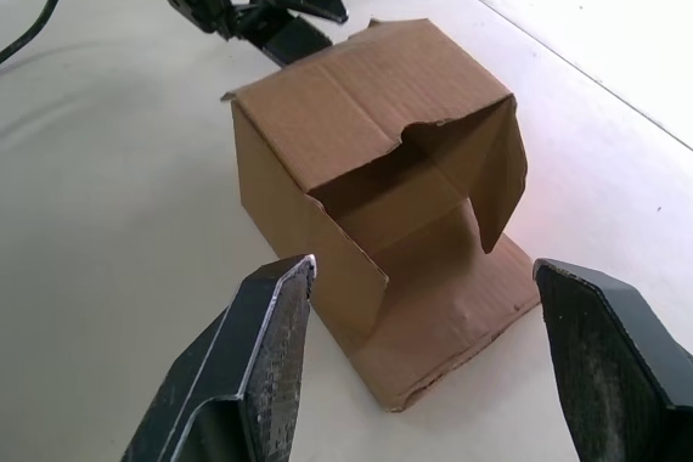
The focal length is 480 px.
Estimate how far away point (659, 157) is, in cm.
31.3
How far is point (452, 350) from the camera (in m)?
0.22
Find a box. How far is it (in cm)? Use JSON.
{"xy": [353, 120], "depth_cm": 20.3}
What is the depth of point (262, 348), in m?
0.07
